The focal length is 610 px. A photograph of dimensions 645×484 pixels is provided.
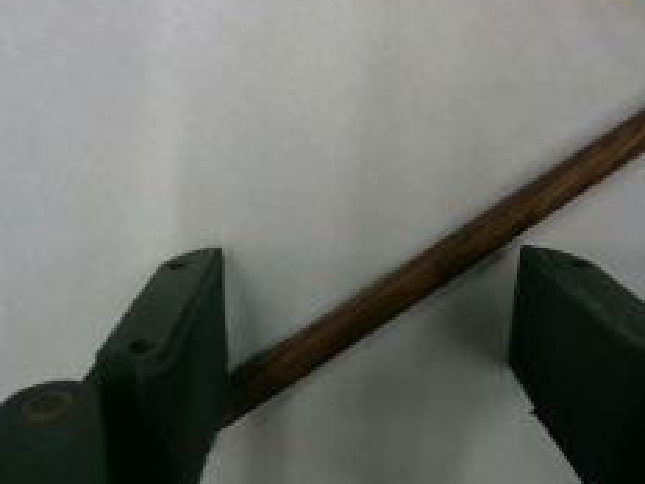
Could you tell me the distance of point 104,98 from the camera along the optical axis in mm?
104

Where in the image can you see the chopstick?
(512,215)

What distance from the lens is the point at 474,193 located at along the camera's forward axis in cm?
10.6

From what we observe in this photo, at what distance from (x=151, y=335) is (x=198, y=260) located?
2.6 centimetres

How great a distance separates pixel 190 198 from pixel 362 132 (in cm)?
3.2

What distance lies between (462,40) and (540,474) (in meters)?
0.08

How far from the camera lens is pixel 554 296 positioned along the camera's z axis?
82mm

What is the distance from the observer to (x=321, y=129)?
0.344 ft

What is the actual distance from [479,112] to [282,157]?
0.04 meters

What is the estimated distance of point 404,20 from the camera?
0.10m

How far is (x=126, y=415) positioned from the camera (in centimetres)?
6.5

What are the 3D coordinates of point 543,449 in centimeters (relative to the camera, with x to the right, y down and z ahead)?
(4.1, 3.8, 11.0)

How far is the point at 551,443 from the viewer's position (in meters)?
0.11

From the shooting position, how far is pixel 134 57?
0.340ft

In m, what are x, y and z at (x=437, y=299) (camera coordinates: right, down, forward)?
(0.021, 0.010, 0.107)
